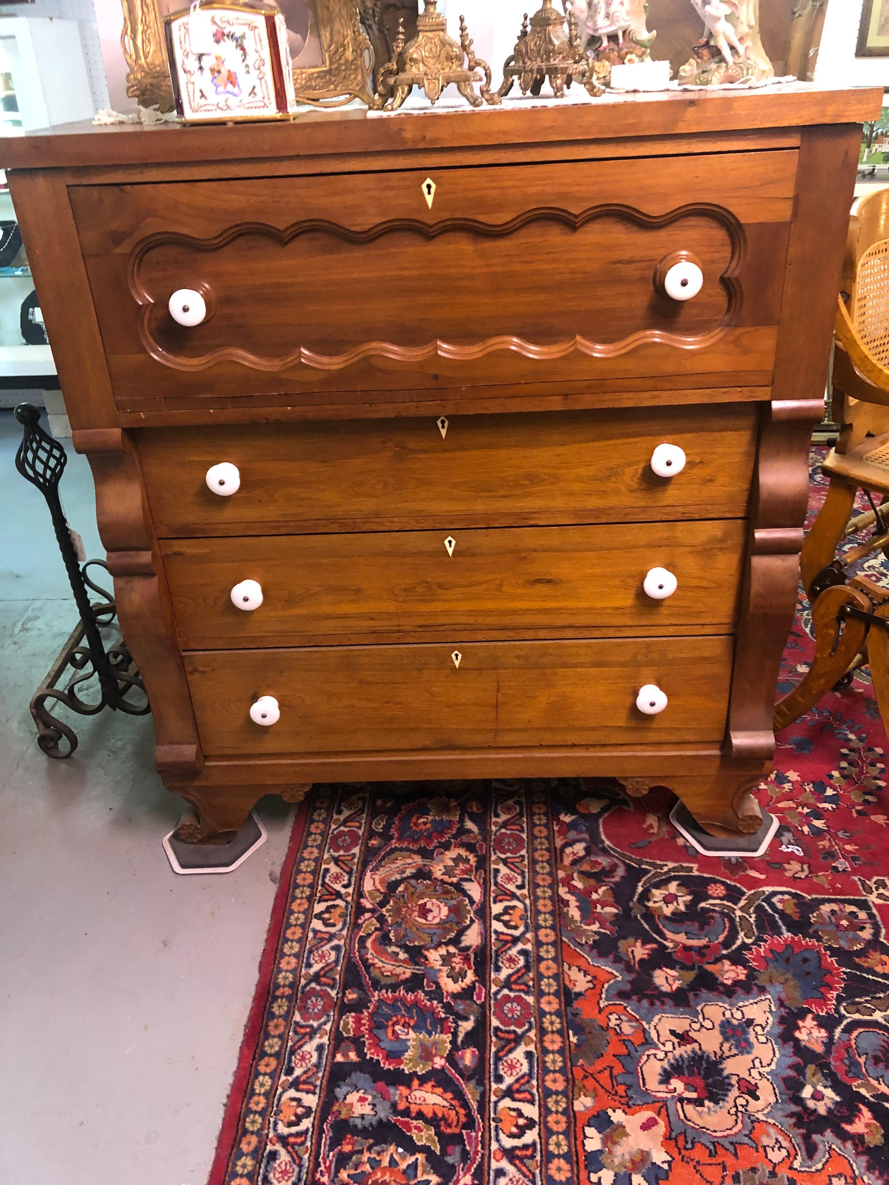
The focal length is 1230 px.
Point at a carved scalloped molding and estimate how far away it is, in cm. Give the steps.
Location: (441, 345)
Opposite edges: (142, 312), (740, 269)
Span in the image = √((740 - 142)² + (312 - 269)²) = 600 px
Physical span ≈ 80.4 cm
Depth = focal length · physical span / span in the image = 1230 · 80.4 / 600 = 164.8 cm
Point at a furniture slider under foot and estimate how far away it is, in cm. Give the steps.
Location: (212, 851)
Opposite edges: (167, 853), (267, 837)
Span in the image = √((267 - 167)² + (853 - 837)²) = 101 px
Physical span ≈ 17.0 cm
Depth = focal length · physical span / span in the image = 1230 · 17.0 / 101 = 207.0 cm
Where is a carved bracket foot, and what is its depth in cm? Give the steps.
Location: (721, 801)
Opposite edges: (665, 782), (761, 816)
Span in the image = √((761 - 665)² + (816 - 782)²) = 102 px
Physical span ≈ 16.5 cm
Depth = focal length · physical span / span in the image = 1230 · 16.5 / 102 = 199.0 cm
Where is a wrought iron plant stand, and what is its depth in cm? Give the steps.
Location: (94, 616)
Opposite edges: (30, 403), (72, 751)
Span in the image = √((72 - 30)² + (751 - 403)²) = 351 px
Physical span ≈ 66.6 cm
Depth = focal length · physical span / span in the image = 1230 · 66.6 / 351 = 233.4 cm
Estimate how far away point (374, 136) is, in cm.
153.5
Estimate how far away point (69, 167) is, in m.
1.572
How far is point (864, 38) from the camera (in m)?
3.098
